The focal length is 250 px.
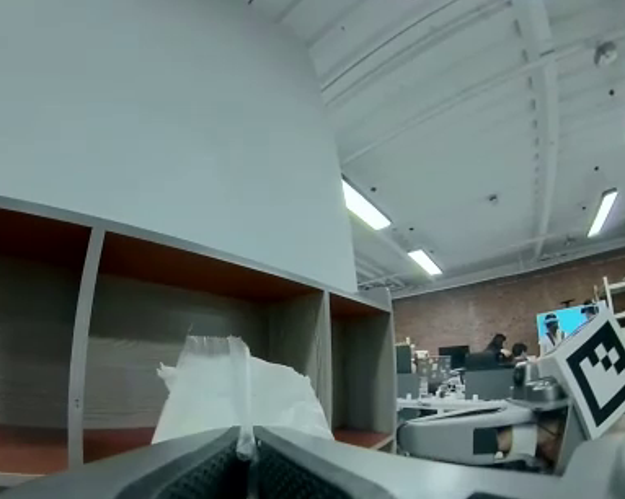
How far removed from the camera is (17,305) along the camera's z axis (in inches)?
5.33

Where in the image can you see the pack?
(234, 392)

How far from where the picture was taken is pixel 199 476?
2.05 inches

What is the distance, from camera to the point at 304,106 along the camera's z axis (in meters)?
0.860

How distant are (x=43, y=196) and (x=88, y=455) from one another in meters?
0.297

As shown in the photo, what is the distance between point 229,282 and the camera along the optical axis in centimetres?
29.9

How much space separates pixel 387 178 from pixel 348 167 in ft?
1.358

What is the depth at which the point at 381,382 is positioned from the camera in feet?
1.554

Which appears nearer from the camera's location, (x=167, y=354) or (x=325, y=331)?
(x=167, y=354)

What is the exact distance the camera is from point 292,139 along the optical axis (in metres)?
0.698

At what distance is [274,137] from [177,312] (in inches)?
20.04

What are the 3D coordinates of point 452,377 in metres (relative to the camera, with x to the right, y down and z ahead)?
(1.296, 1.033, 1.946)

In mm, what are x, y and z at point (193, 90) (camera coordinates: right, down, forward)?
(-222, -347, 455)

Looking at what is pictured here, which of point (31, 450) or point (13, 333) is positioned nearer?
point (31, 450)

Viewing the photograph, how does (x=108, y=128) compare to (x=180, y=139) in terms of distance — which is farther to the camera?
(x=180, y=139)

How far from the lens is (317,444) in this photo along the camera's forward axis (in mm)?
78

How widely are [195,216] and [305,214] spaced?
30.3cm

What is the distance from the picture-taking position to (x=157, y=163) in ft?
1.098
